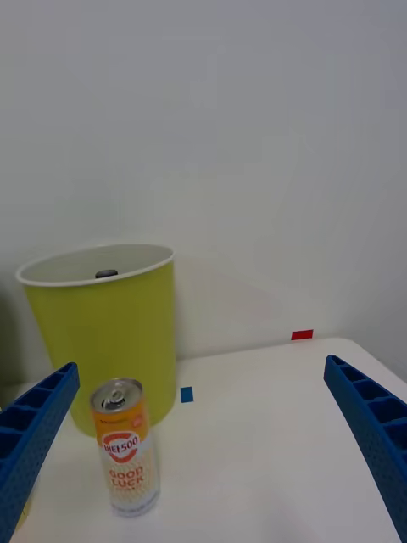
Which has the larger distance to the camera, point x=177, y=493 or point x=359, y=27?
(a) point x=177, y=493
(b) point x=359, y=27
b
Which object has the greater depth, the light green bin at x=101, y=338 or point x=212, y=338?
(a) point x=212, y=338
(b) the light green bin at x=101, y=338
a
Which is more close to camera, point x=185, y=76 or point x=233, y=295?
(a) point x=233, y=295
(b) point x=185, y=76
b
